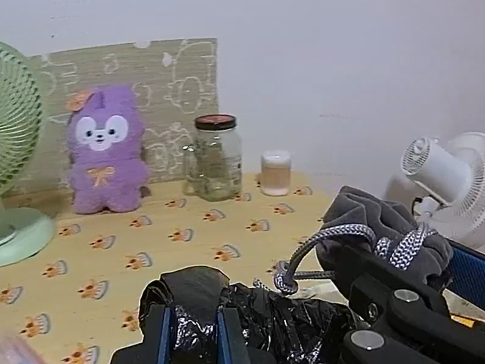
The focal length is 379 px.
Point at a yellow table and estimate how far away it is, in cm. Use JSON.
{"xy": [75, 281], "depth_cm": 46.7}
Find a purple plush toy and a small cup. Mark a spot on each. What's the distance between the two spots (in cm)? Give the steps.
Purple plush toy: at (104, 158), depth ~ 60.9 cm
Small cup: at (276, 174), depth ~ 65.8 cm
Difference in the image plane ~ 29.5 cm
Depth difference = 65.8 - 60.9 = 4.9 cm
Straight-line distance = sqrt(difference in the image plane**2 + depth difference**2) = sqrt(29.5**2 + 4.9**2) = 29.9 cm
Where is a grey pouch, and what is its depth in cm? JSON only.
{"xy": [375, 217], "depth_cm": 12.7}
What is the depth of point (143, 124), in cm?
64.3
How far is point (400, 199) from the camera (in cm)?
88.2
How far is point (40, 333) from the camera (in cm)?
38.1
